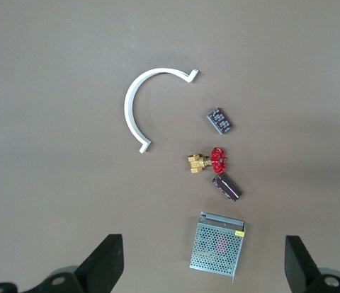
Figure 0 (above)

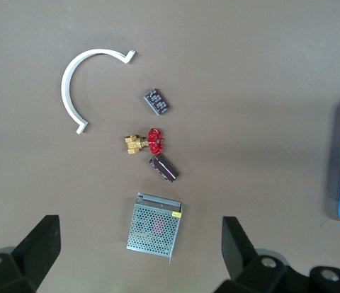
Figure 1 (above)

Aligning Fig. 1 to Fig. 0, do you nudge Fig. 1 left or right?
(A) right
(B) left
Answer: (A) right
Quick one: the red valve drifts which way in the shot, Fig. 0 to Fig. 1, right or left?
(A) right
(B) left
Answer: (B) left
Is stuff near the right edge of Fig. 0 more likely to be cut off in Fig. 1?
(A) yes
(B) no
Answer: (B) no
